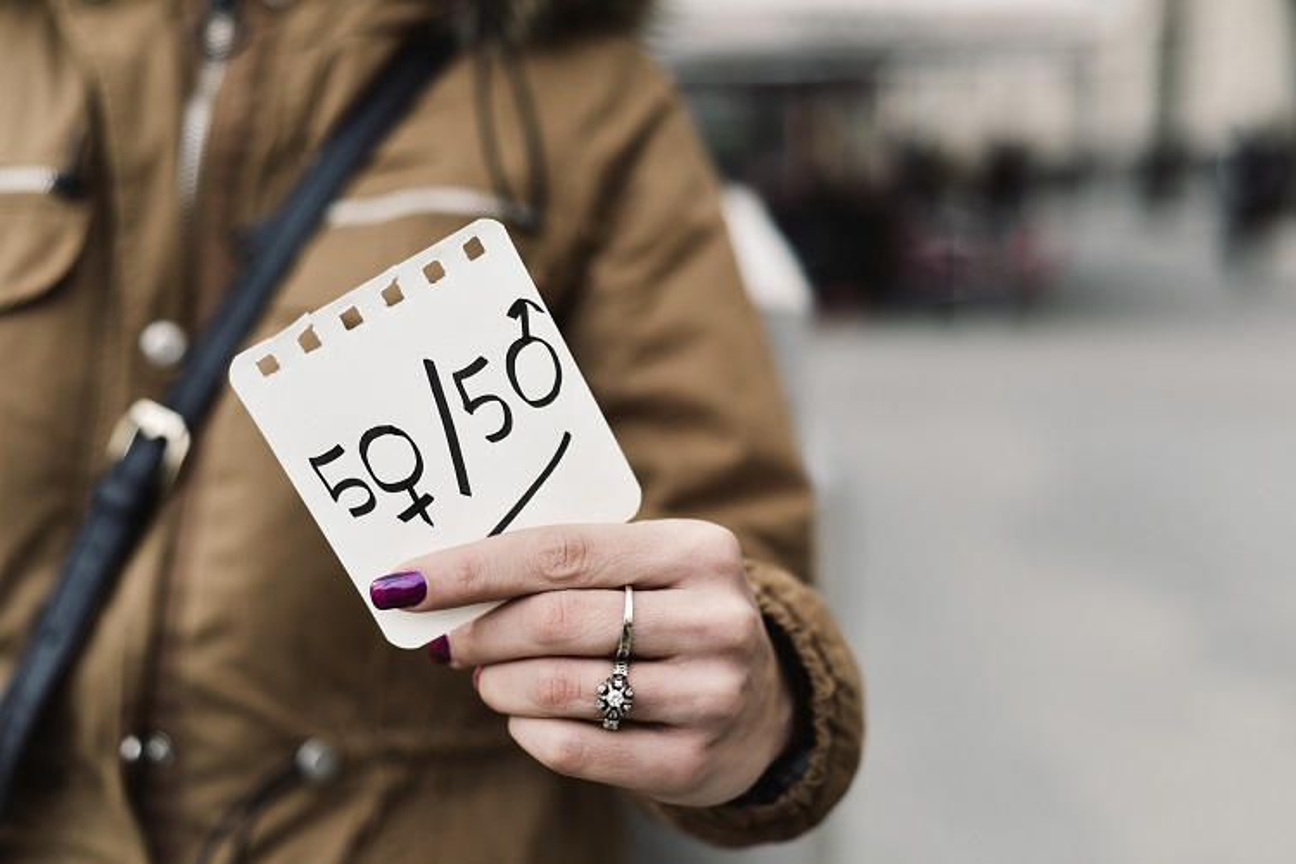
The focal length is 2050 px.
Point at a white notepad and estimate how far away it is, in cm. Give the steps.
Location: (434, 417)
Endpoints: (230, 365), (631, 472)
Size in the image = sqrt((631 - 230)^2 + (472 - 365)^2) = 415 px
Real size: about 10.4 cm
Depth = focal length * real size / size in the image = 2050 * 10.4 / 415 = 51.4 cm
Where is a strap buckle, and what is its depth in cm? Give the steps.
Location: (152, 431)
Endpoints: (125, 413), (184, 460)
Size in the image = sqrt((184 - 125)^2 + (460 - 413)^2) = 75 px
Real size: about 2.2 cm
Depth = focal length * real size / size in the image = 2050 * 2.2 / 75 = 60.1 cm
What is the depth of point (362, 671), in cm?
61.4
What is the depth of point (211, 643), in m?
0.596
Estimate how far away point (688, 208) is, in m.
0.653
